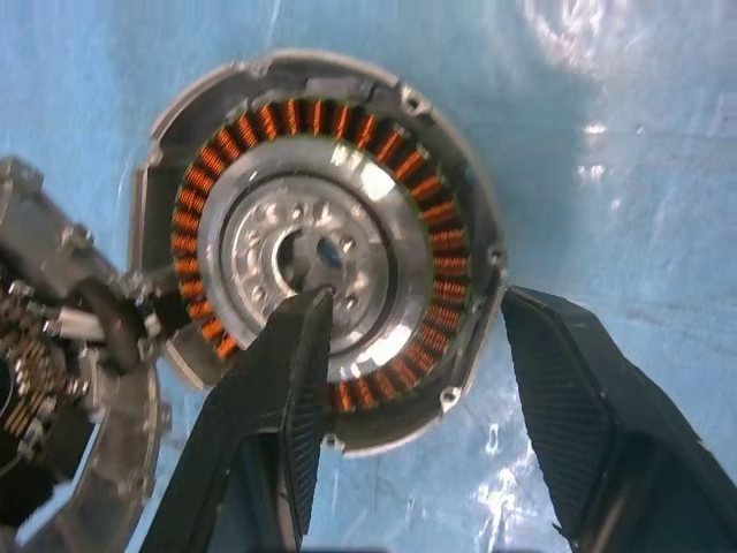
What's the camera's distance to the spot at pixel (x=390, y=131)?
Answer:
approximately 11.0 cm
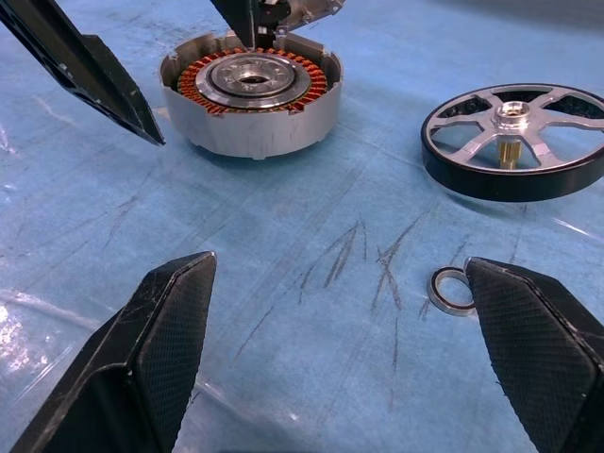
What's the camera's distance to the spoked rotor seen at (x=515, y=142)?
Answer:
approximately 17.6 cm
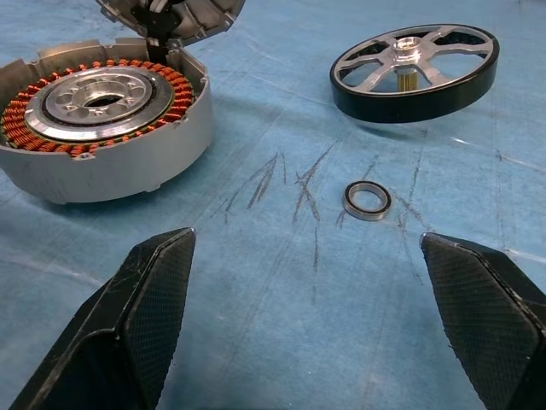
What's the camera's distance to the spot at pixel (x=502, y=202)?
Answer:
approximately 14.7 cm
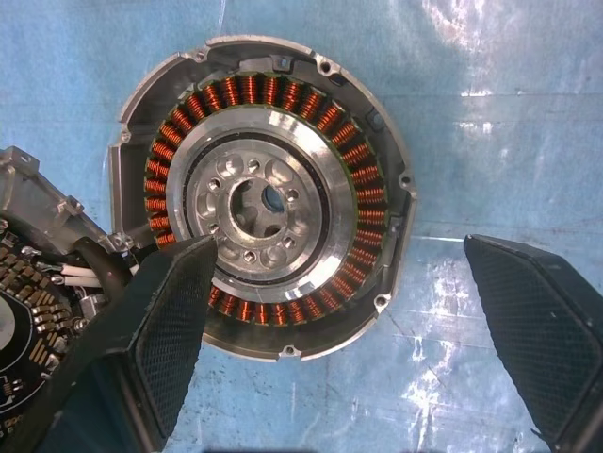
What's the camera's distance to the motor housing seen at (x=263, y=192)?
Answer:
approximately 12.8 cm
